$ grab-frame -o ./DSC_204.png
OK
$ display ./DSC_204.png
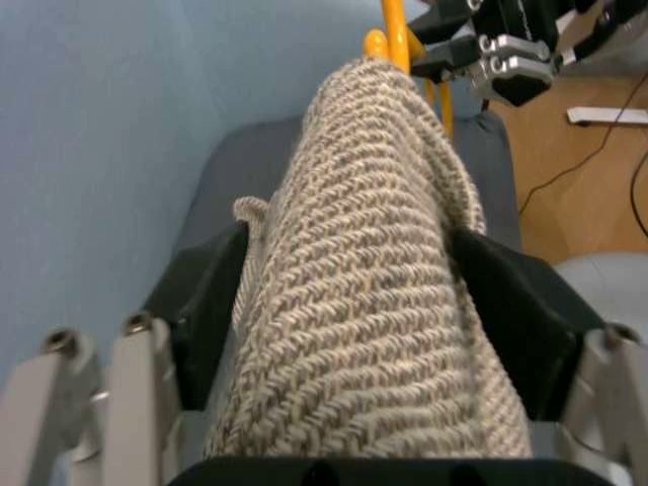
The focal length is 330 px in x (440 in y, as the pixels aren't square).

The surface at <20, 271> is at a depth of 35.4 centimetres.
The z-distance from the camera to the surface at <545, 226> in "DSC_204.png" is 102.7 centimetres.
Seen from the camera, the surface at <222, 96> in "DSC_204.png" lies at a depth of 68.6 centimetres.
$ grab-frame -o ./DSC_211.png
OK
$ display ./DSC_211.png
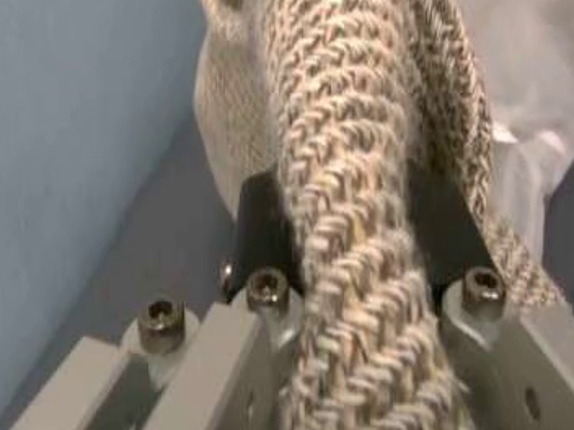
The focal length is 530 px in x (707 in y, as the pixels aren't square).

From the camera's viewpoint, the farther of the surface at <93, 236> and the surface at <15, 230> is the surface at <93, 236>.
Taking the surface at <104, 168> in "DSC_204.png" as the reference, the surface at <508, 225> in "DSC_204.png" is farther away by 10.6 centimetres.
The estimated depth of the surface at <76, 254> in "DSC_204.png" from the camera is 41.5 centimetres.
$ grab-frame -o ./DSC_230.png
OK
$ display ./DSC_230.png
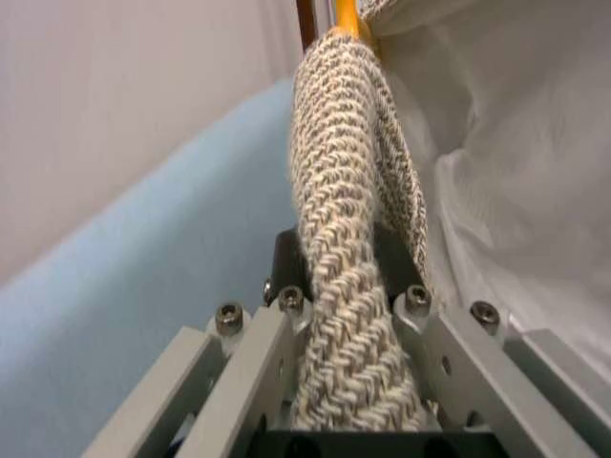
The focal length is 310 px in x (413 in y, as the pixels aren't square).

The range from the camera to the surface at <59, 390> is 31.4 centimetres.
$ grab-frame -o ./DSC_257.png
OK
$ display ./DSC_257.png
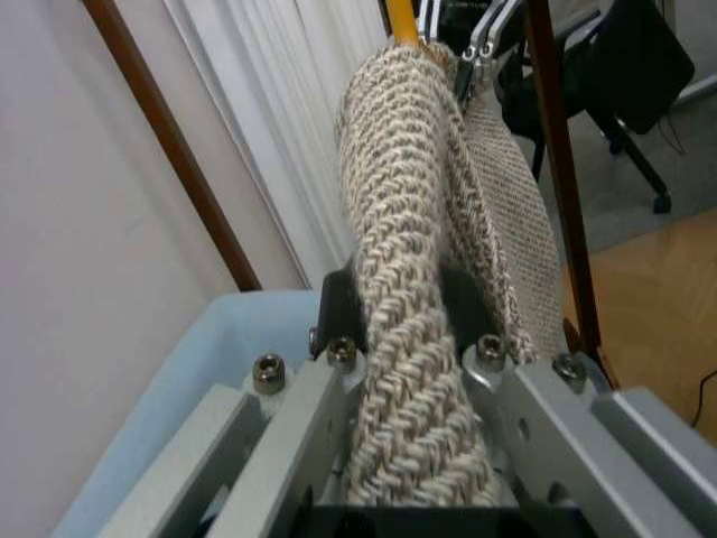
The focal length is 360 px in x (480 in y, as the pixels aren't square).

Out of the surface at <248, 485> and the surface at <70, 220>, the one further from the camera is the surface at <70, 220>.
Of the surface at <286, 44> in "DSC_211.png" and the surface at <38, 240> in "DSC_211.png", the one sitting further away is the surface at <38, 240> in "DSC_211.png".
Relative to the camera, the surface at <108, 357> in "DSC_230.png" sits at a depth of 35.2 centimetres.
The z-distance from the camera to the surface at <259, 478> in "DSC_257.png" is 6.5 centimetres.
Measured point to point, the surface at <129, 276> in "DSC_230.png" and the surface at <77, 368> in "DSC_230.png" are 8.7 centimetres apart.
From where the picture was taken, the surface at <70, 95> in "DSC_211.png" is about 54.3 centimetres away.
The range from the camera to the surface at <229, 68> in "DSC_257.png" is 105.3 centimetres.
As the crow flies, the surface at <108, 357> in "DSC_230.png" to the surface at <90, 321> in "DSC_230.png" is 3.9 centimetres.
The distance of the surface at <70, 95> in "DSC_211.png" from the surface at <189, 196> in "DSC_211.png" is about 16.1 centimetres.
